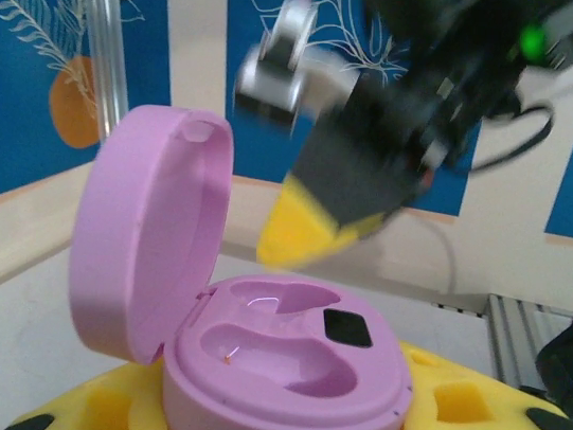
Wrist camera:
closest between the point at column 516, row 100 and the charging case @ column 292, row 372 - the charging case @ column 292, row 372
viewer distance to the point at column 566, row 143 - 58.1 centimeters
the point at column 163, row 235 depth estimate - 8.0 centimeters
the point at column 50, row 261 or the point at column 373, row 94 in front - the point at column 373, row 94
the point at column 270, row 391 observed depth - 6.0 centimeters
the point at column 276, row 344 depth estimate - 7.3 centimeters
